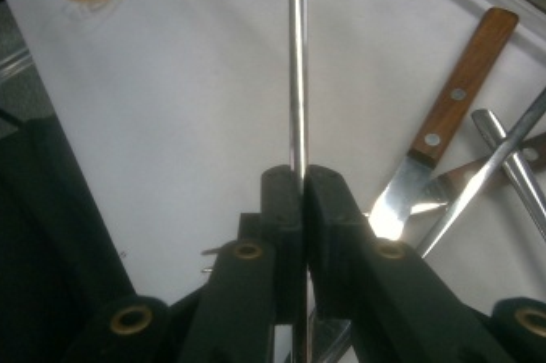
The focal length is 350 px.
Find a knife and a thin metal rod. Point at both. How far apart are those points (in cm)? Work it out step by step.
Knife: pixel (390, 212), depth: about 14.5 cm
Thin metal rod: pixel (516, 165), depth: about 14.3 cm
Difference in the image plane: about 5.5 cm
Depth difference = 14.5 - 14.3 = 0.2 cm
Straight-line distance = sqrt(difference in the image plane^2 + depth difference^2) = sqrt(5.5^2 + 0.2^2) = 5.5 cm
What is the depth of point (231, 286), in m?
0.060
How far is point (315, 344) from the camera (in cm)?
11.4
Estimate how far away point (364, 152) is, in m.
0.166
